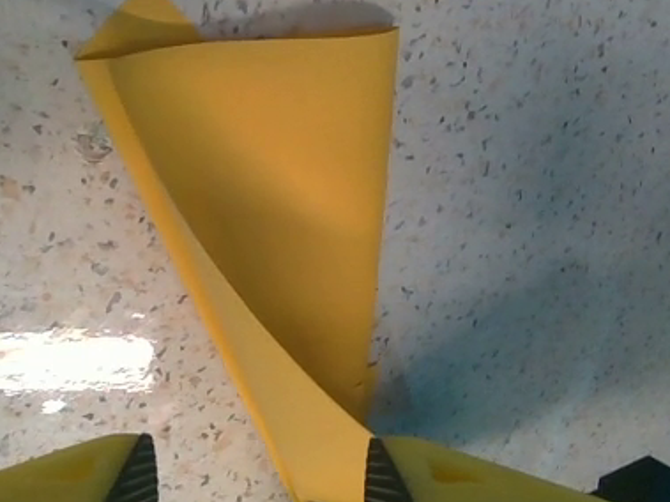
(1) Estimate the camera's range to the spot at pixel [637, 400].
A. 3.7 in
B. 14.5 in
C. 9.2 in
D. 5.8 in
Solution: B
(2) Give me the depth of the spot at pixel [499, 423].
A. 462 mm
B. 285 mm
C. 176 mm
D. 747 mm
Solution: B
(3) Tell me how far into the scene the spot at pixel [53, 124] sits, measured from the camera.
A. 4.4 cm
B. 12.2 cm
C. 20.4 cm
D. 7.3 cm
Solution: B
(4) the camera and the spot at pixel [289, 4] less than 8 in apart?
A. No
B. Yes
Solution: B
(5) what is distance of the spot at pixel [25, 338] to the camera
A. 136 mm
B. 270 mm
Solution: A
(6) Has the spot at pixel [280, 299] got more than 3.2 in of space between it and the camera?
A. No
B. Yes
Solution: B
